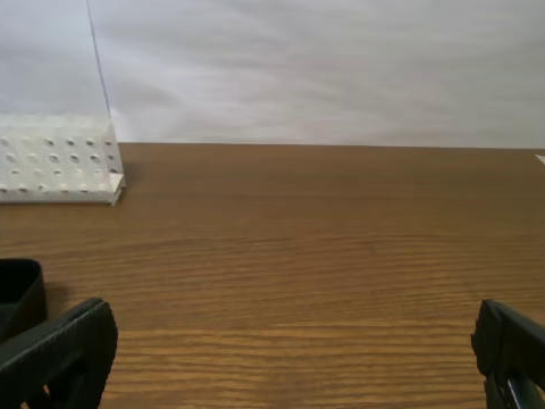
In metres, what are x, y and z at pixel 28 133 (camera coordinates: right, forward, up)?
(-0.264, 0.417, 0.077)

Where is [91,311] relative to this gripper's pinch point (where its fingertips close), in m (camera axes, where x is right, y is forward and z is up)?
(-0.050, -0.006, 0.005)

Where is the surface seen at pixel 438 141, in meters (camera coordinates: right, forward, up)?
(0.300, 0.652, 0.113)

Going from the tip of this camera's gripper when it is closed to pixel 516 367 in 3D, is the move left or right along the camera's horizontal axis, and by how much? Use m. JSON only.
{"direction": "right", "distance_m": 0.047}

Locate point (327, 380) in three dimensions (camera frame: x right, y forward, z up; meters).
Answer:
(0.041, 0.271, -0.130)

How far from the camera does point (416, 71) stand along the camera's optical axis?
0.579m

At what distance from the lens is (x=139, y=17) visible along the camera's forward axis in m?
0.525

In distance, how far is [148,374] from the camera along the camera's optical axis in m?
0.274

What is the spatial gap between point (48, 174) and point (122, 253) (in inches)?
5.76

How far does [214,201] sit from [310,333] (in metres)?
0.228

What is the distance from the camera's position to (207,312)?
32.3 cm

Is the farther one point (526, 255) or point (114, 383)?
point (526, 255)

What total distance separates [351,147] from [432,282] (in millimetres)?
330

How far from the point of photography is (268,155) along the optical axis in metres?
0.600

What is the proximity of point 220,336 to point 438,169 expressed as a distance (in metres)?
0.444

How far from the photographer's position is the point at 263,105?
23.62 inches

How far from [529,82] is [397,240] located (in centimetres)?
42.3

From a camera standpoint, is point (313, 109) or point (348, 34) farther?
point (313, 109)

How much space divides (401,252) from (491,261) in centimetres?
9.8

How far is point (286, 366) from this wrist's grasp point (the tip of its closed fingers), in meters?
0.203

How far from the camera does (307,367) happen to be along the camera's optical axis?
0.916ft

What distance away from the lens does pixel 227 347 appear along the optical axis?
0.965ft

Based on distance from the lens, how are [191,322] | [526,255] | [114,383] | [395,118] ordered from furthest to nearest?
[395,118] → [526,255] → [191,322] → [114,383]

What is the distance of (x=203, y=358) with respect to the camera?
28.5cm

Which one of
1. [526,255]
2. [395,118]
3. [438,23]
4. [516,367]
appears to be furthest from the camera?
[395,118]

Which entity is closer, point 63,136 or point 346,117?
point 63,136

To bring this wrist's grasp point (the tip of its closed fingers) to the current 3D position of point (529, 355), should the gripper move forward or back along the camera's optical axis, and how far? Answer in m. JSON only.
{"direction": "back", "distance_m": 0.027}
